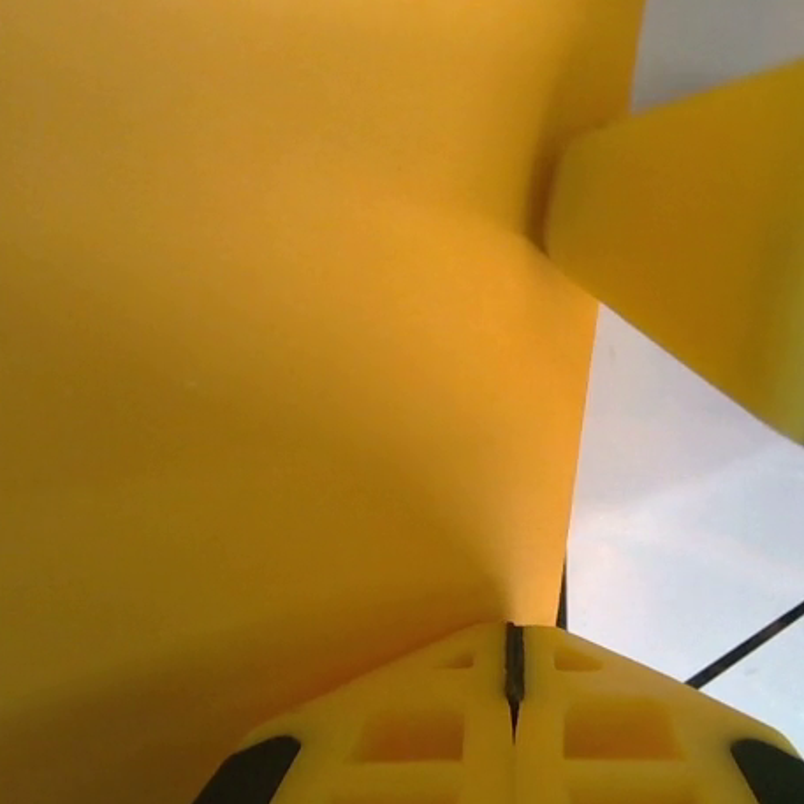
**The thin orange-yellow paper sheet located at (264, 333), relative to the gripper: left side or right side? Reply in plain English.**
From the hand's current position, the thin orange-yellow paper sheet located at (264, 333) is to the left.

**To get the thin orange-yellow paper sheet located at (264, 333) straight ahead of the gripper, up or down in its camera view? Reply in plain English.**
In the wrist camera image, pointing straight at the thin orange-yellow paper sheet located at (264, 333) requires the gripper to move up.

